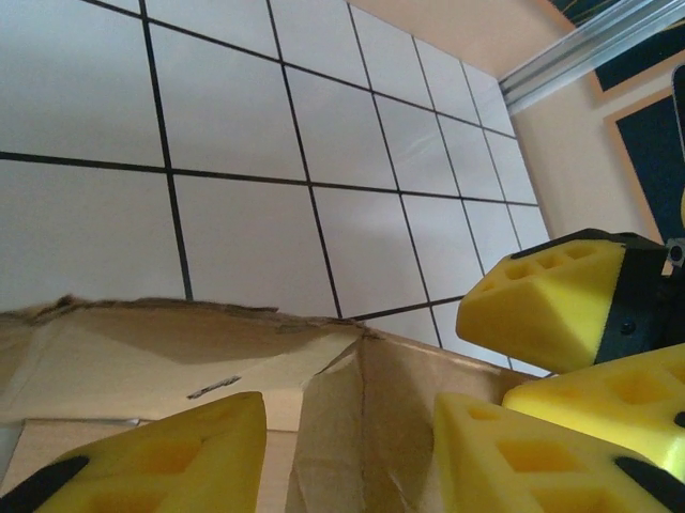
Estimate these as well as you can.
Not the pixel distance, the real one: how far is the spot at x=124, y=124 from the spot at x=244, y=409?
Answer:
It's about 202 mm.
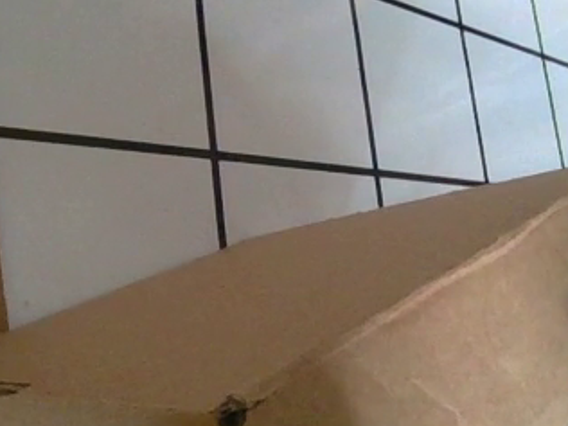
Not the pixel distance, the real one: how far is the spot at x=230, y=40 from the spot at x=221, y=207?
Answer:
It's about 75 mm.
